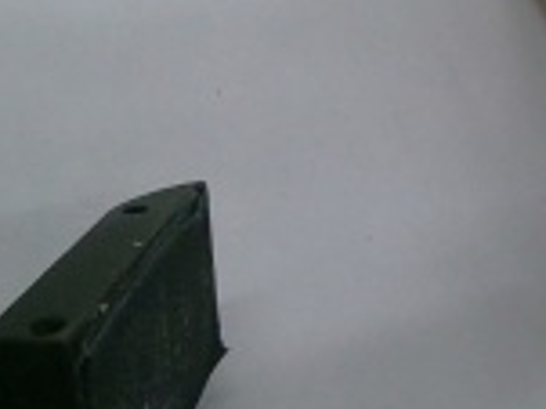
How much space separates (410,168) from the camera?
0.15 m

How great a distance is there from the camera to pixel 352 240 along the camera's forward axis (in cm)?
13.7

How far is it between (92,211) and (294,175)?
0.04 metres

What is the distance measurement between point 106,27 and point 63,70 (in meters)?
0.01

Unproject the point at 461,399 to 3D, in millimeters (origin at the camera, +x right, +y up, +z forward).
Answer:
(31, -32, 124)

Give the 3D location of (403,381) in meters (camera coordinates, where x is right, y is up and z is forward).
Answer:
(0.021, -0.029, 0.125)

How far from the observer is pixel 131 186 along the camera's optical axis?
13.7cm

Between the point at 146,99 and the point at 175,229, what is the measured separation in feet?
0.21

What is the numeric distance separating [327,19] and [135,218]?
3.41 inches

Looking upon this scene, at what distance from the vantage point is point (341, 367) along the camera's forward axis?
0.410 feet

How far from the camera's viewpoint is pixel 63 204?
134mm

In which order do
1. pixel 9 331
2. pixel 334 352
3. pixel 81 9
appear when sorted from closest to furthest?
1. pixel 9 331
2. pixel 334 352
3. pixel 81 9

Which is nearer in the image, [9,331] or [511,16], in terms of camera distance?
[9,331]

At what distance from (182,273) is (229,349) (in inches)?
1.48

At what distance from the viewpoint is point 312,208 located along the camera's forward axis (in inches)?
5.50

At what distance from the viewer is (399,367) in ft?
0.41

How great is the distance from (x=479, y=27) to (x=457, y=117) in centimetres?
2.7

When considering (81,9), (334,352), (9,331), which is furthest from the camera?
(81,9)

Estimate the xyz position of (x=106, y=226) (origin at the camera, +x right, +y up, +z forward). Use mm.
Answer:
(-18, -2, 90)

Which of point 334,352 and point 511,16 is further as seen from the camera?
point 511,16

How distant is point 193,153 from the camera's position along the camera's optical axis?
0.14m

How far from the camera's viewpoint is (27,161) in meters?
0.14

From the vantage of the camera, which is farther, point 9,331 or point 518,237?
point 518,237
